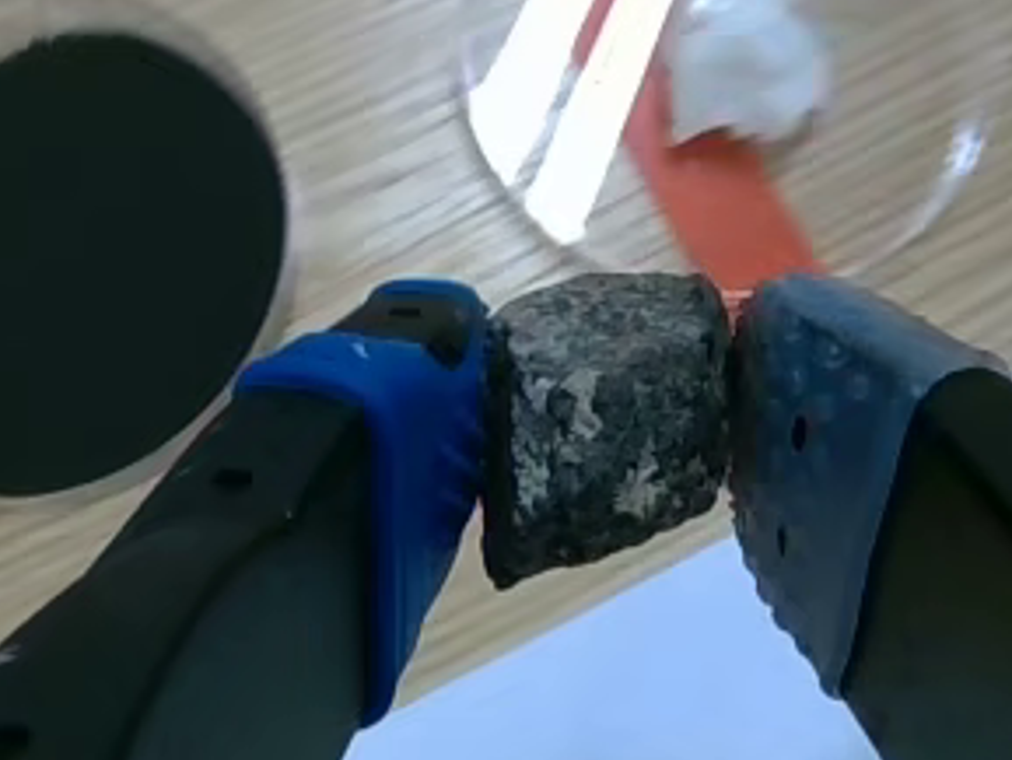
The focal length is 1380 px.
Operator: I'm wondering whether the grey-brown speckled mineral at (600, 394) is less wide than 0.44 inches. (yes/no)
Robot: no
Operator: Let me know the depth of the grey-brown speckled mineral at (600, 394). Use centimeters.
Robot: 13.7 centimeters
